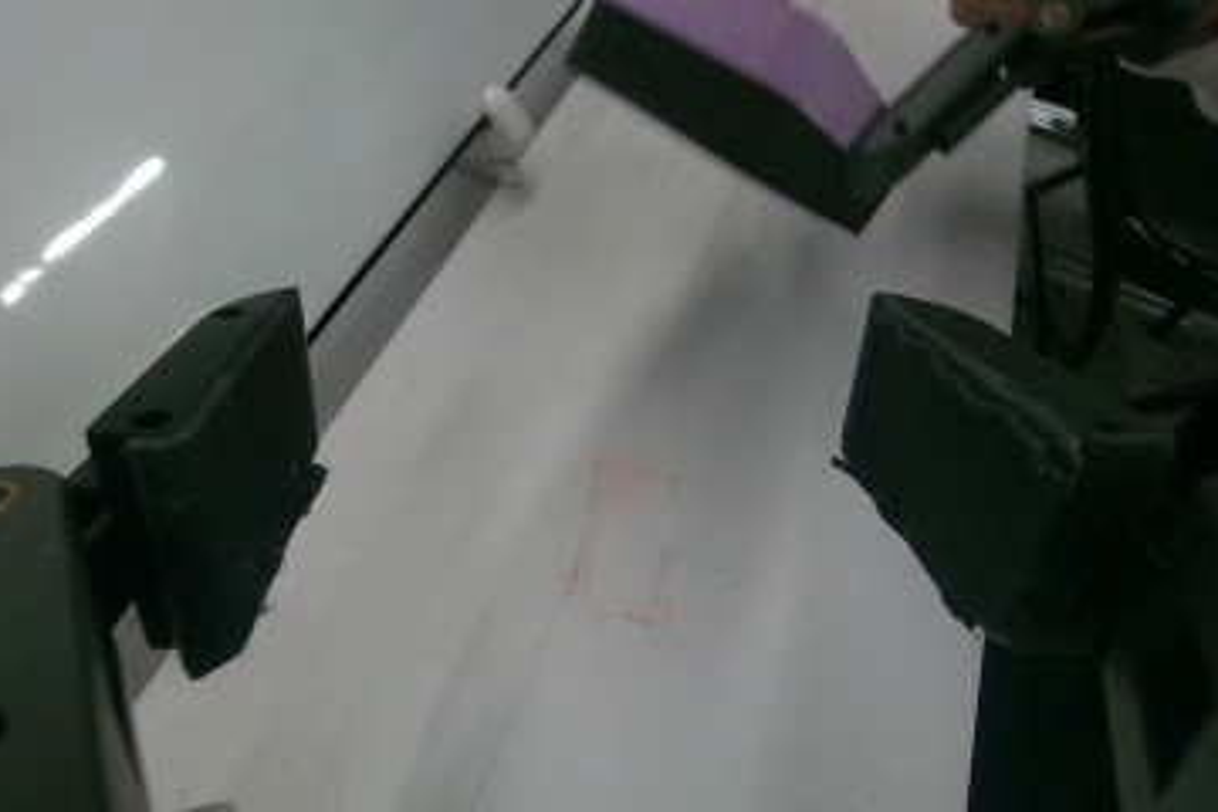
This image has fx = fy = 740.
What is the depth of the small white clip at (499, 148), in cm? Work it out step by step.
Actual size ≈ 2.9 cm
Edges: (490, 176), (517, 99)
Apparent size = √((517 - 490)² + (176 - 99)²) = 82 px
Distance from the camera = focal length × actual size / apparent size = 740 × 2.9 / 82 = 26.2 cm
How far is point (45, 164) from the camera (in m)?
0.147
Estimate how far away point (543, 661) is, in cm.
18.2
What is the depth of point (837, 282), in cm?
26.5
